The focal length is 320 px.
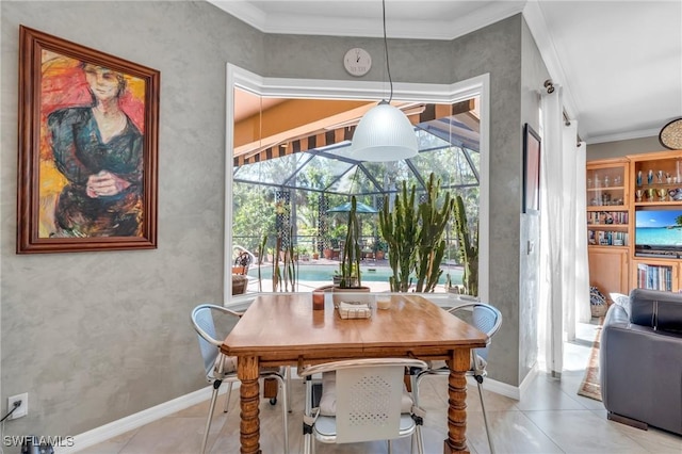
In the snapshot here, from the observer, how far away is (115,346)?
1989 mm

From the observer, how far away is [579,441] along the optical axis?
6.32ft

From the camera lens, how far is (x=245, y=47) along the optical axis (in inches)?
104

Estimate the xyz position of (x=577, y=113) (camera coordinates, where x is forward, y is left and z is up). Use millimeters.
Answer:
(4328, -3165, 1522)

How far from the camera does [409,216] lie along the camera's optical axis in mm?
2996

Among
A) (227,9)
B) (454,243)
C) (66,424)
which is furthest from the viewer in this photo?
(454,243)

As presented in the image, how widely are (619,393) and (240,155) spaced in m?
3.22

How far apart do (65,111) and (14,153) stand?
1.09ft

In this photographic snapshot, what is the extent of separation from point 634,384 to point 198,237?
3054mm

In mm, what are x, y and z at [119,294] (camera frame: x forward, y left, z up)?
(2002, 1371, -420)

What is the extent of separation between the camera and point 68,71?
178 centimetres

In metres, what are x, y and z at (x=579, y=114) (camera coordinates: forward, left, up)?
(4.37, -3.22, 1.52)

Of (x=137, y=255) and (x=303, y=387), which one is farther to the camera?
(x=303, y=387)

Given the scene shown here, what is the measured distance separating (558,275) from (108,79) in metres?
3.73

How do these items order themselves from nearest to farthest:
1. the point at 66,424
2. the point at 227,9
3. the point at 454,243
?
the point at 66,424
the point at 227,9
the point at 454,243

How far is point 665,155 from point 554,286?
341 centimetres

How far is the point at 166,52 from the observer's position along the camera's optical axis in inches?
86.3

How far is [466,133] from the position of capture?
2887 mm

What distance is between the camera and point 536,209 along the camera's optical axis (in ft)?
9.29

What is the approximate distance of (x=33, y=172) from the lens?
1672mm

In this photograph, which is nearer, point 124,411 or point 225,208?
point 124,411

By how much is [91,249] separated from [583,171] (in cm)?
555

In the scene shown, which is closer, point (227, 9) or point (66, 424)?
point (66, 424)
